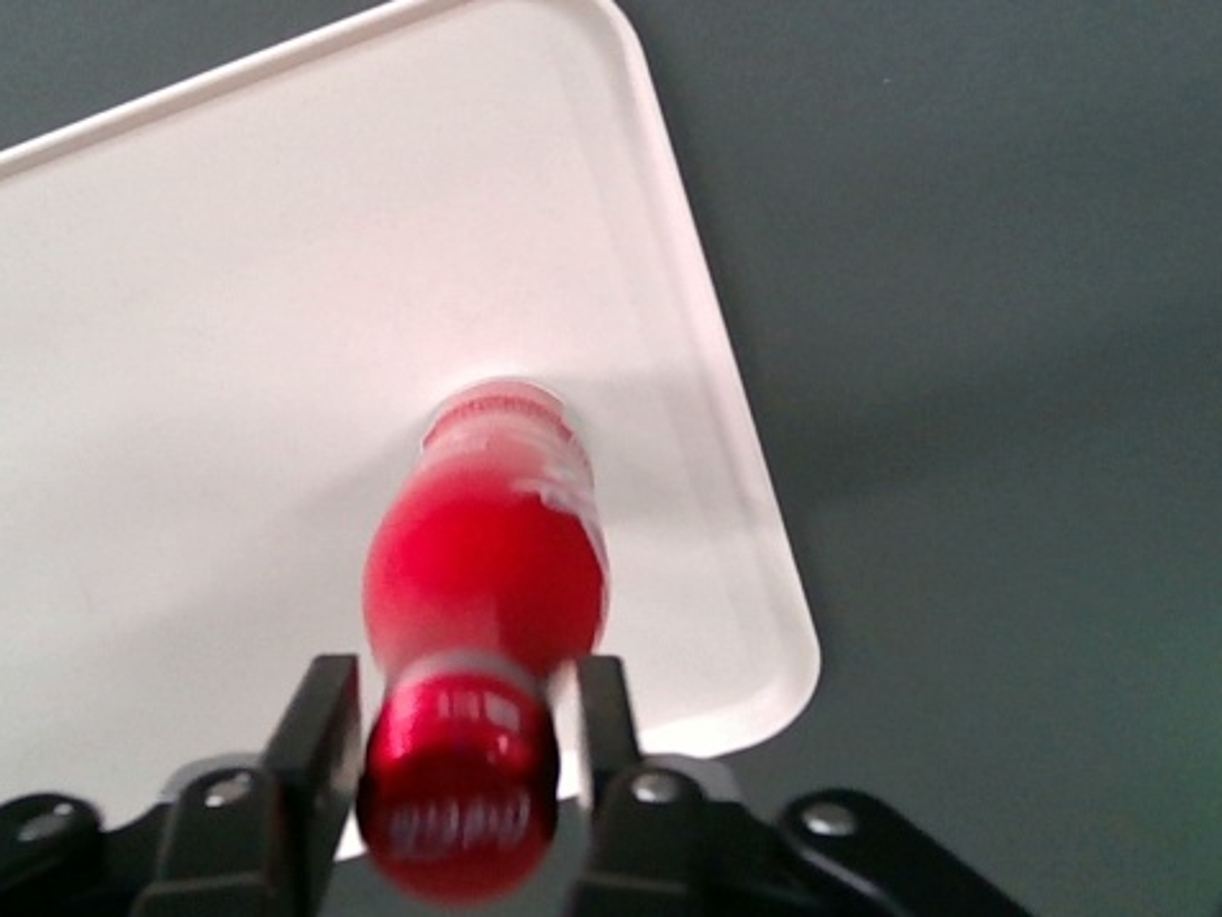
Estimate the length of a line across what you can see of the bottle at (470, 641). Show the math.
Real size ≈ 3.9 cm
Opposite edges: (368, 639), (596, 644)
Size in pixels = √((596 − 368)² + (644 − 639)²) = 228 px
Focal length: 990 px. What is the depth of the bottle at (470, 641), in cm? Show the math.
Depth = focal length × real size / size in pixels = 990 × 3.9 / 228 = 16.9 cm
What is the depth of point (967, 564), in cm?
31.7
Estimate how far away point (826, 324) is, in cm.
29.4
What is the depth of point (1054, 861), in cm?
34.9
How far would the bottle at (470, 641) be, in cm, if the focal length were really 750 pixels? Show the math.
Depth = focal length × real size / size in pixels = 750 × 3.9 / 228 = 12.8 cm
